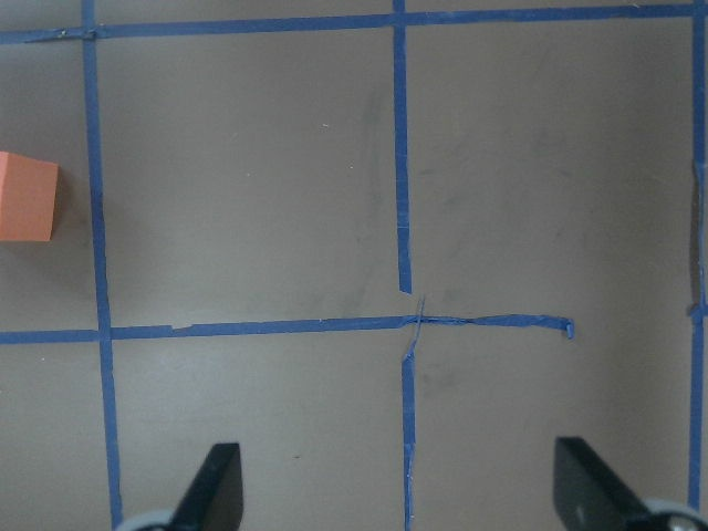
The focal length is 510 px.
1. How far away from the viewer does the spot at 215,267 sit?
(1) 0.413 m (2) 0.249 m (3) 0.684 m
(1) 0.413 m
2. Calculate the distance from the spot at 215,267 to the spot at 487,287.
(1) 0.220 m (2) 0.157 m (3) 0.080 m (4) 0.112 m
(1) 0.220 m
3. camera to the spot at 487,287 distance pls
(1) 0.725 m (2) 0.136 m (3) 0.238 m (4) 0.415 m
(4) 0.415 m
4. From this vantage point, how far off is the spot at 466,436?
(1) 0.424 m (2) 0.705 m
(1) 0.424 m
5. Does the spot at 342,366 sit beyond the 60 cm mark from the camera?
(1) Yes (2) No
(2) No
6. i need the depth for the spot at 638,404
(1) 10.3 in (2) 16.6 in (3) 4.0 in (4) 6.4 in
(2) 16.6 in
